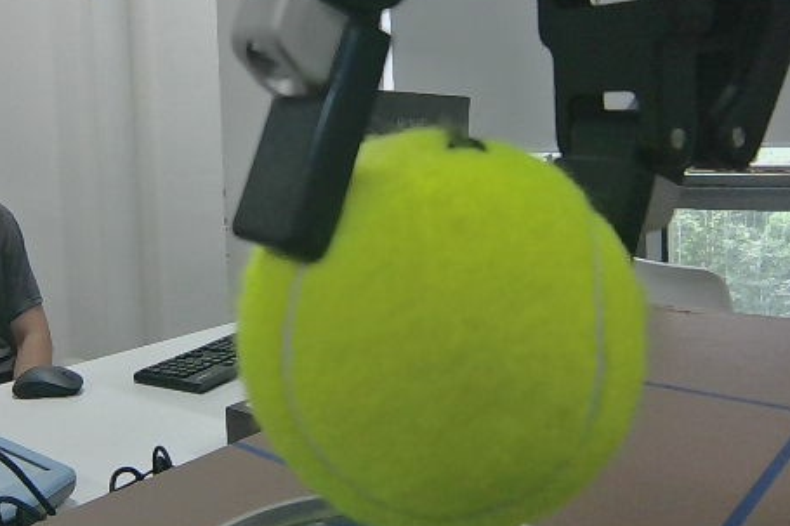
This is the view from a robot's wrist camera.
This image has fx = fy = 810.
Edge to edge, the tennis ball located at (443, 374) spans 6.9 centimetres.
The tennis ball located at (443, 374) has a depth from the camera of 13.0 centimetres.
